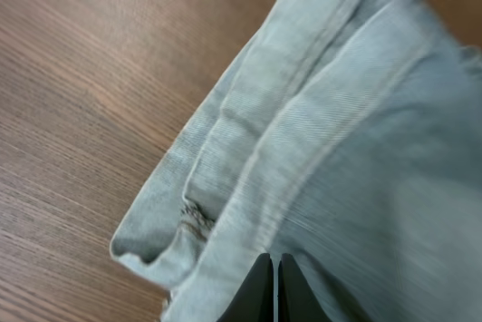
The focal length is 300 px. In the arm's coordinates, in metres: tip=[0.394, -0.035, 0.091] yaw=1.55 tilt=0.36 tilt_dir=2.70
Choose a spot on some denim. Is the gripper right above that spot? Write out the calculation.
Denim: pixel (370, 161)
Spot straight below the gripper: (254, 196)
Offset right in the image ~ 0.084 m
Offset up in the image ~ 0.021 m
Image right, in the arm's axes = (cos(yaw), sin(yaw)) = (cos(1.55), sin(1.55)) = (0.021, 1.000)
Image up, in the arm's axes = (-sin(yaw), cos(yaw)) = (-1.000, 0.021)
Move = offset right * image right + offset up * image up = 0.084 * (0.021, 1.000) + 0.021 * (-1.000, 0.021) = (-0.019, 0.084) m
New position = tip + move = (0.394, -0.035) + (-0.019, 0.084) = (0.375, 0.049) m
Length of the move = sqrt((-0.019)**2 + 0.084**2) = 0.086 m
Lined up (within 0.02 m)? 0.086 >= 0.02, so no
